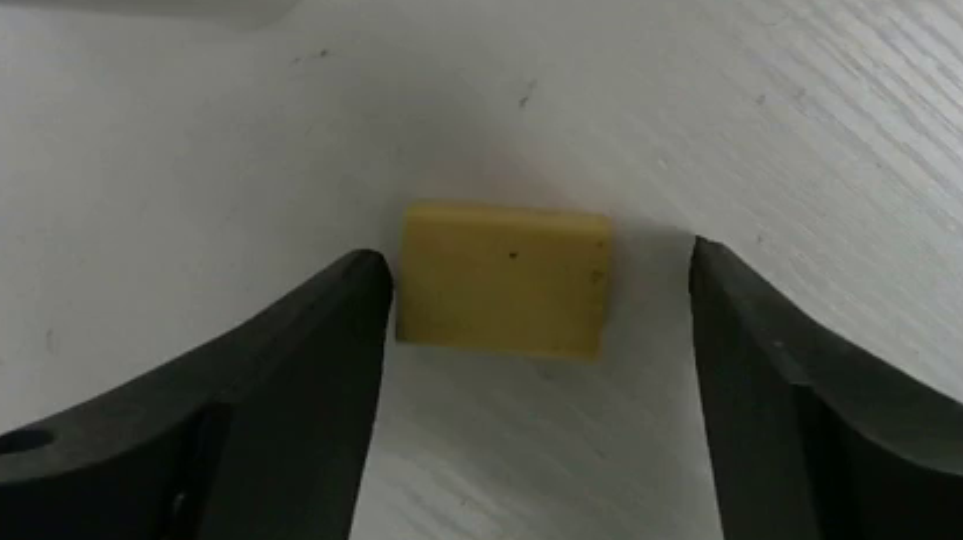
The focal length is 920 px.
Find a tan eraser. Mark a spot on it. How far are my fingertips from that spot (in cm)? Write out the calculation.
Where the fingertips would meet: at (537, 267), depth ≈ 14.9 cm
Tan eraser: at (505, 278), depth ≈ 14.2 cm
Forward = object depth − fingertip depth = 14.2 − 14.9 = -0.7 cm
Right of the fingertips ≈ -0.5 cm
Down from the fingertips ≈ 0.1 cm
Total distance = √(forward² + right² + down²) = √((-0.7)² + (-0.5)² + 0.1²) = 0.9 cm
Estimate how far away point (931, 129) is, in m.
0.148
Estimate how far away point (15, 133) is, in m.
0.155
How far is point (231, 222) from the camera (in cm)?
15.4
